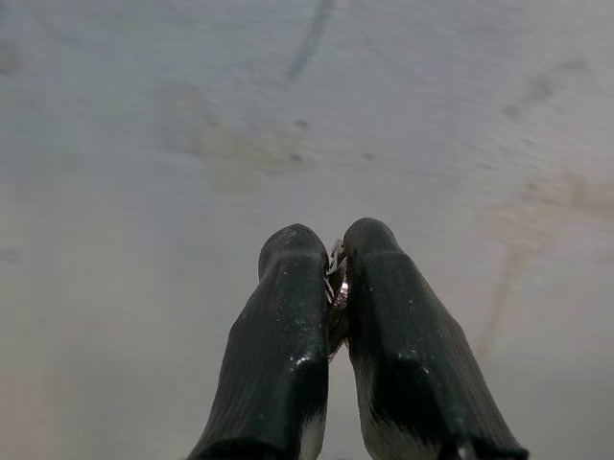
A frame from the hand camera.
From where this photo was taken, how far away is the keys located at (338,285)? Measure in centimetres. A rough figure will do. Format: JSON -> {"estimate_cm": 8}
From where this photo was taken, how far away is the spot at (154,62)? Measure in centimetres. A rough figure will do. Format: JSON -> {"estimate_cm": 28}
From where this photo was taken, how far away is the spot at (351,246)? Measure in centimetres. A rough figure will do. Format: JSON -> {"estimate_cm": 9}
From where this photo was taken, how far away is the spot at (105,54)? Measure in centimetres. A rough figure will do. Format: JSON -> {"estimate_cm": 29}
From where this photo was taken, how far away is the spot at (322,123)? Measure in centimetres. A rough figure will do. Format: JSON -> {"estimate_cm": 27}
